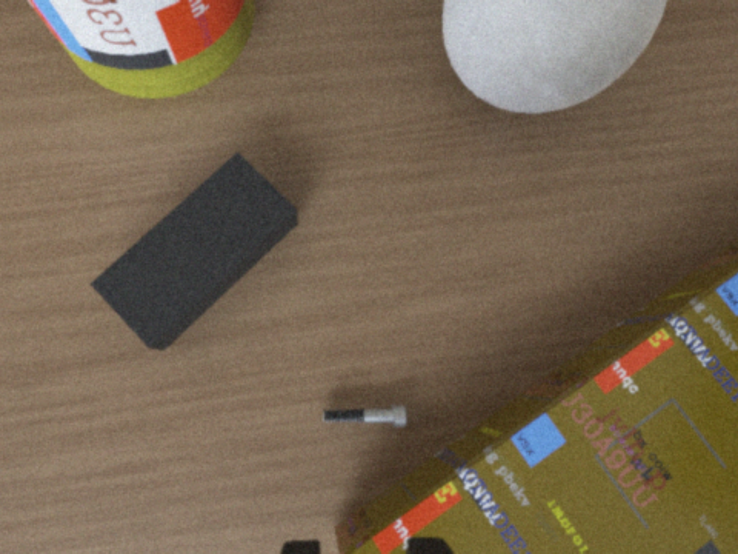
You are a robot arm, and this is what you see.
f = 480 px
If we only count the gripper's forward direction, how far is the block at (196, 253) from the fingertips (centimeters)? Number only.

5.8

Is pixel (591, 514) less than 3 centimetres from where the fingers end? (yes/no)

no

The block at (196, 253) is the target. How far do I shift sideways and vertically to align (centimeters)? Number only. Positive means right and up.

-4.0, 4.2

Which way must you shift to be aligned with pixel (458, 43): left or right?

right

What is the separation between the fingertips and the bolt at (369, 414) (centimeters)? Number only.

4.8

Find the distance between pixel (458, 43) and the camera. (Unit: centimeters) Number only.

12.9

